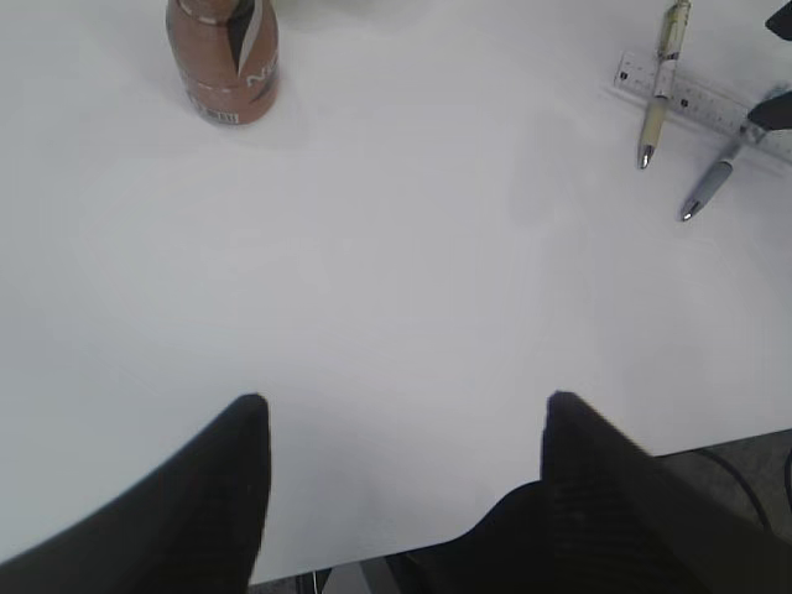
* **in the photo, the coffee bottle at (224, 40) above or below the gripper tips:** Above.
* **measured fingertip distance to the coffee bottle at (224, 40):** 24.7 centimetres.
